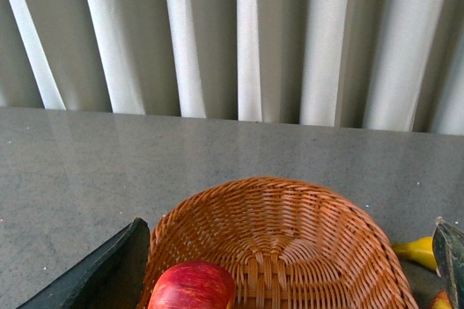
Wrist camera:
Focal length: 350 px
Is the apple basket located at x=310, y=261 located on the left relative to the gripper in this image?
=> Nope
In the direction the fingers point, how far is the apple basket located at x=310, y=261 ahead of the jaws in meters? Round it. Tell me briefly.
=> Looks like 0.20 m.
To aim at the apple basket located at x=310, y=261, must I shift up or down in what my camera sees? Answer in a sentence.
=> That's a move down.
